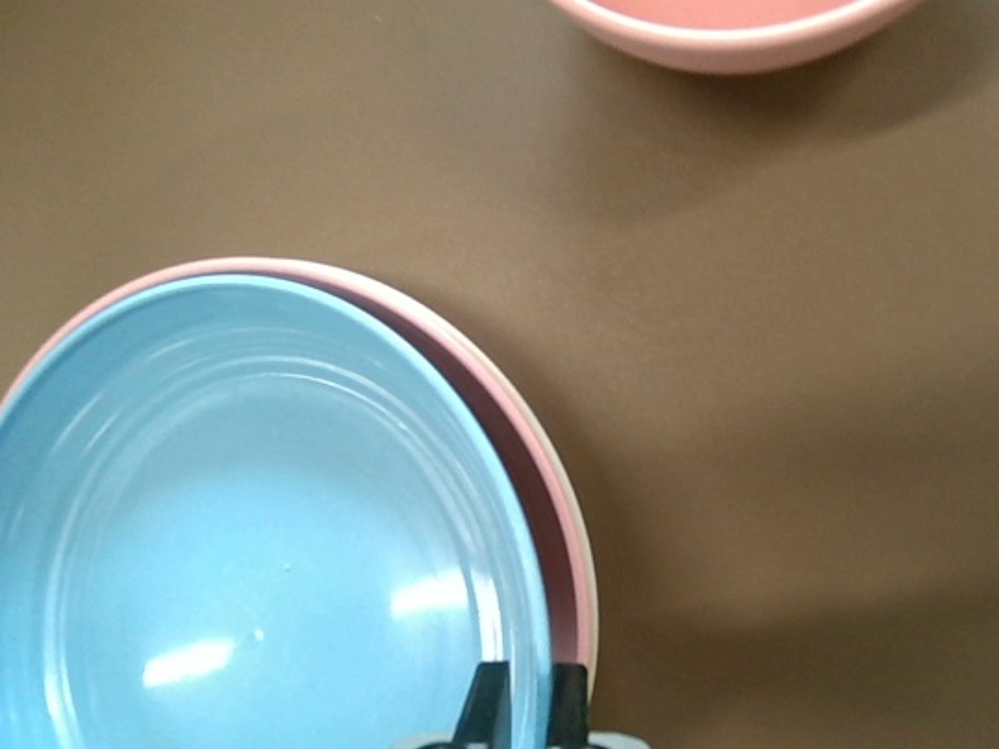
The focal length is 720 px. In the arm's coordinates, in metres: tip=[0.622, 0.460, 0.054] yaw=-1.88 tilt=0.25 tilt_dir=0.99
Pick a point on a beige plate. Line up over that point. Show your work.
Beige plate: pixel (586, 609)
Where the gripper would land: (532, 709)
Gap right in the picture ~ 0.013 m
Gap up in the picture ~ 0.023 m
Picture right, in the arm's axes = (cos(yaw), sin(yaw)) = (cos(-1.88), sin(-1.88)) = (-0.304, -0.953)
Picture up, in the arm's axes = (-sin(yaw), cos(yaw)) = (0.953, -0.304)
Move = gap right * picture right + gap up * picture up = 0.013 * (-0.304, -0.953) + 0.023 * (0.953, -0.304) = (0.018, -0.019) m
New position = tip + move = (0.622, 0.460) + (0.018, -0.019) = (0.640, 0.441) m
Length of the move = sqrt(0.018**2 + (-0.019)**2) = 0.026 m
Lined up before moving (within 0.02 m)? 0.026 >= 0.02, so no
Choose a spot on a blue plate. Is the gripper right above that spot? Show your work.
Blue plate: pixel (241, 577)
Where the gripper would land: (532, 709)
Gap right in the picture ~ -0.070 m
Gap up in the picture ~ 0.029 m
Picture right, in the arm's axes = (cos(yaw), sin(yaw)) = (cos(-1.88), sin(-1.88)) = (-0.304, -0.953)
Picture up, in the arm's axes = (-sin(yaw), cos(yaw)) = (0.953, -0.304)
Move = gap right * picture right + gap up * picture up = -0.070 * (-0.304, -0.953) + 0.029 * (0.953, -0.304) = (0.049, 0.058) m
New position = tip + move = (0.622, 0.460) + (0.049, 0.058) = (0.671, 0.518) m
Length of the move = sqrt(0.049**2 + 0.058**2) = 0.076 m
Lined up (within 0.02 m)? 0.076 >= 0.02, so no
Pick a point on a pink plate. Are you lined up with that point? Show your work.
Pink plate: pixel (547, 503)
Where the gripper would land: (532, 709)
Gap right in the picture ~ 0.005 m
Gap up in the picture ~ 0.047 m
Picture right, in the arm's axes = (cos(yaw), sin(yaw)) = (cos(-1.88), sin(-1.88)) = (-0.304, -0.953)
Picture up, in the arm's axes = (-sin(yaw), cos(yaw)) = (0.953, -0.304)
Move = gap right * picture right + gap up * picture up = 0.005 * (-0.304, -0.953) + 0.047 * (0.953, -0.304) = (0.043, -0.019) m
New position = tip + move = (0.622, 0.460) + (0.043, -0.019) = (0.665, 0.441) m
Length of the move = sqrt(0.043**2 + (-0.019)**2) = 0.047 m
Lined up (within 0.02 m)? 0.047 >= 0.02, so no
